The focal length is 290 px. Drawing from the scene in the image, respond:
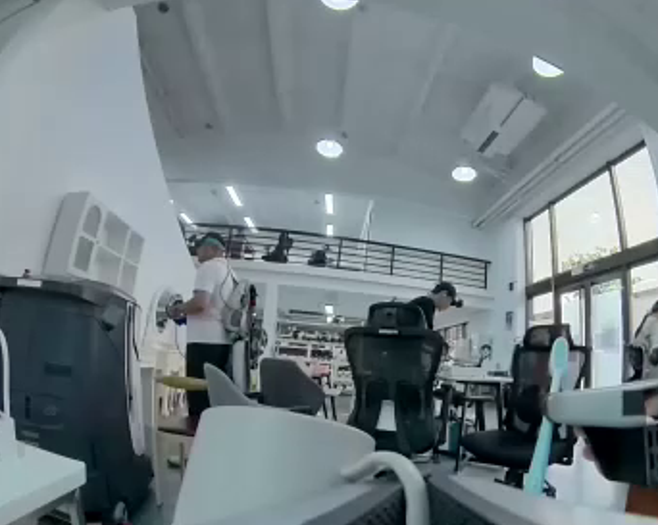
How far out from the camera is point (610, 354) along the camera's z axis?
278.9cm

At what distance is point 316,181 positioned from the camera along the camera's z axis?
6.856 m

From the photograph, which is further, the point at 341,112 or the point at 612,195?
the point at 341,112

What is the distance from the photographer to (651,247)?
2466 millimetres

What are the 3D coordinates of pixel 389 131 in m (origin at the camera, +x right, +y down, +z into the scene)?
(1.127, -2.730, 5.892)

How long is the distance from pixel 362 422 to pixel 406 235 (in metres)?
5.693

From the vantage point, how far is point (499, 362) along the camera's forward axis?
4900 millimetres

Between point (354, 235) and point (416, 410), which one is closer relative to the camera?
point (416, 410)

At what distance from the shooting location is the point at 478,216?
6293 millimetres

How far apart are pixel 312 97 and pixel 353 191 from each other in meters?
2.140

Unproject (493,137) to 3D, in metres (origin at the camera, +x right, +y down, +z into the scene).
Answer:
(2.651, -2.295, 4.442)

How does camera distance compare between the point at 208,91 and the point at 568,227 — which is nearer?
the point at 568,227

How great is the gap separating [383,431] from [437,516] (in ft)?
4.648

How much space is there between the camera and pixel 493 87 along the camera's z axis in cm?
406.8

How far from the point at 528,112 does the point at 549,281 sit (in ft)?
10.249

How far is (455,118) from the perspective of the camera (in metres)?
5.106

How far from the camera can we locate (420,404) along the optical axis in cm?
128.6

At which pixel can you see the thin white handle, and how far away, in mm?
(416, 516), 73 mm
